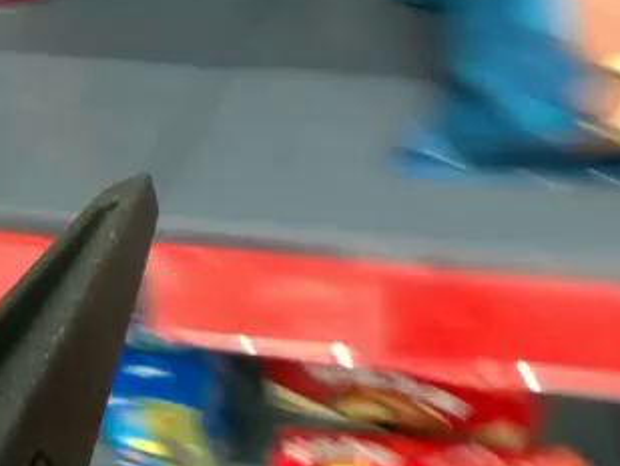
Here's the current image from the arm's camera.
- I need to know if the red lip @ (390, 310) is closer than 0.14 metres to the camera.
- No.
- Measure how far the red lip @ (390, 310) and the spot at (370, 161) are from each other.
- 0.071 metres.
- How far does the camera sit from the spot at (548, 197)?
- 0.285 metres.
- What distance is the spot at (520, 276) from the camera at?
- 0.268 metres.
